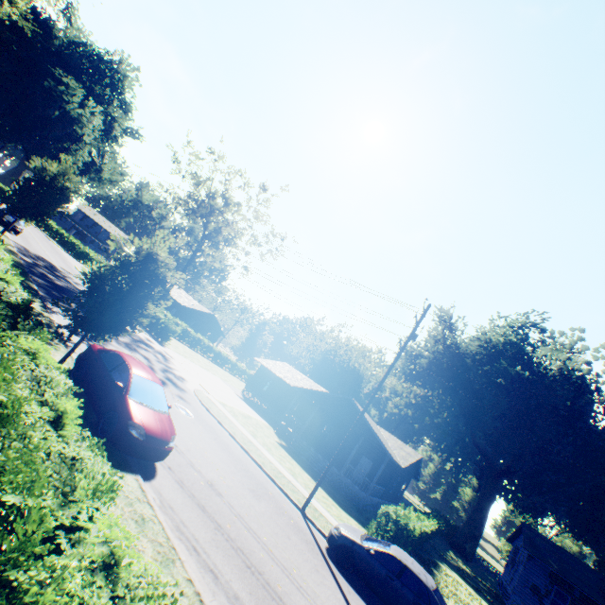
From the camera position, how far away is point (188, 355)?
36125 millimetres

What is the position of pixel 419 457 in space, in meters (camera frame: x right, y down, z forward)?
(11.99, 15.87, 31.06)

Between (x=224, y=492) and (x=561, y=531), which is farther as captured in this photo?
(x=561, y=531)

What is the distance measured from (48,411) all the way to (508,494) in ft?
211

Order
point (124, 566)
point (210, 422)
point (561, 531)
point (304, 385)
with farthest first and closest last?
point (561, 531)
point (304, 385)
point (210, 422)
point (124, 566)

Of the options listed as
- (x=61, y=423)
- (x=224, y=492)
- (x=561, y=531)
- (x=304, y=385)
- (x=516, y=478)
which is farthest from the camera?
(x=561, y=531)

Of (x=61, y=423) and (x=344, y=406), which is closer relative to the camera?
(x=61, y=423)

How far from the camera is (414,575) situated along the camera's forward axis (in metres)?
10.4

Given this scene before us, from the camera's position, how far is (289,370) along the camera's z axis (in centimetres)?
4172

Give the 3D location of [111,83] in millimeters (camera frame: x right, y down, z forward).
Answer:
(-28259, -32306, 44656)

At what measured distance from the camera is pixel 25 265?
20.6m

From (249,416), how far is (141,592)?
25.4 meters

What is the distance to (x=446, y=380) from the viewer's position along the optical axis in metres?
48.4

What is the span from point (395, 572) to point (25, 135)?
57.8 m

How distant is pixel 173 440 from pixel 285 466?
1245cm

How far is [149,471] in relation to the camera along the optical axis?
26.9 feet

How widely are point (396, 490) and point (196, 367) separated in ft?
80.0

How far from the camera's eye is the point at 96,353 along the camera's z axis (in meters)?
10.1

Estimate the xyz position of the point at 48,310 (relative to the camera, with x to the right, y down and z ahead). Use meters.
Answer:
(-12.14, 0.38, 14.47)

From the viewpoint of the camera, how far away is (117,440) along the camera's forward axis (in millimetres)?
7621

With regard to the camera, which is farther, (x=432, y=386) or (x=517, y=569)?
(x=432, y=386)

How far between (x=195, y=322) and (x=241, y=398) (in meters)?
25.8

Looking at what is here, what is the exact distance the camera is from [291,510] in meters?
12.8
